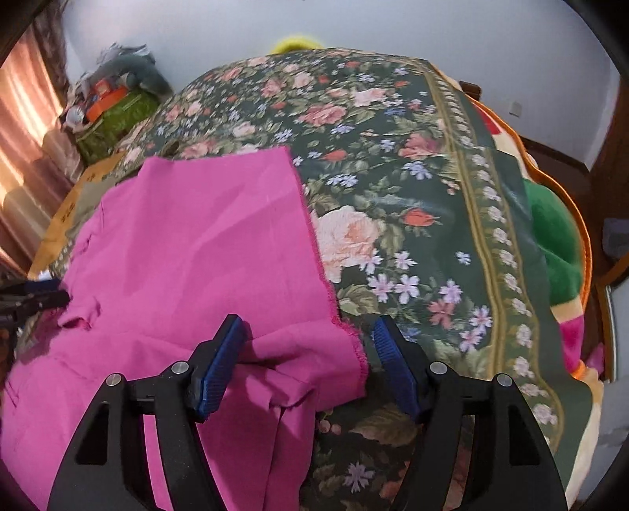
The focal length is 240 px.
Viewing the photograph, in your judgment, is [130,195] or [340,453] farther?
[130,195]

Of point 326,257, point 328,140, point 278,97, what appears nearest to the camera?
point 326,257

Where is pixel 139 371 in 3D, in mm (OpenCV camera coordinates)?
(-97, 64, 105)

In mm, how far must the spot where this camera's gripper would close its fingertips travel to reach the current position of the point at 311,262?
41

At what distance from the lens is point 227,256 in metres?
0.154

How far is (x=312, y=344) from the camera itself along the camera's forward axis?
0.336ft

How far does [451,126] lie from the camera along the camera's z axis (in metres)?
0.204

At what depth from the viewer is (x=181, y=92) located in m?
0.468

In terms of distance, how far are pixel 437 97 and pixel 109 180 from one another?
2.036 feet

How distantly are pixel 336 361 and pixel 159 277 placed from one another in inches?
5.44

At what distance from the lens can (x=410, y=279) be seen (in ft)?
0.405

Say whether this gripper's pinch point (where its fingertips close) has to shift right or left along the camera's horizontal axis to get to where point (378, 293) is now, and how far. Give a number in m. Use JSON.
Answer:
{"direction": "right", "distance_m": 0.037}

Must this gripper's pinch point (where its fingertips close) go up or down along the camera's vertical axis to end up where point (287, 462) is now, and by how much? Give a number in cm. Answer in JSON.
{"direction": "down", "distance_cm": 5.8}

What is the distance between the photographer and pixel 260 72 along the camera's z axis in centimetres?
42.4

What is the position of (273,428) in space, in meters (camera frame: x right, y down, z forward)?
(-0.016, 0.076, 0.091)

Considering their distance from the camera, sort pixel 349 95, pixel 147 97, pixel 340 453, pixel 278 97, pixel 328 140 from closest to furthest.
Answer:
pixel 340 453 < pixel 328 140 < pixel 349 95 < pixel 278 97 < pixel 147 97

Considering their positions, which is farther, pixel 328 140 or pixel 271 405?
pixel 328 140

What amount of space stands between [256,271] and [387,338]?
0.086 m

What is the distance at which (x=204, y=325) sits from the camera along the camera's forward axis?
12.3 cm

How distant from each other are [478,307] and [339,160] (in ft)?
0.592

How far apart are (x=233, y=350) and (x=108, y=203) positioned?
25.4cm

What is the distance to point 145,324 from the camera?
128 millimetres

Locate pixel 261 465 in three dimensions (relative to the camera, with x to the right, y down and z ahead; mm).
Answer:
(-22, 96, 82)

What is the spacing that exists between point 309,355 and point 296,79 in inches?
18.88

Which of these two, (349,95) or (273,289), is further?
(349,95)

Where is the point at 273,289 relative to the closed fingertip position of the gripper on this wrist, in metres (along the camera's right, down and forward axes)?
(-0.020, -0.020, 0.005)

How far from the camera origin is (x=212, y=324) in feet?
0.404
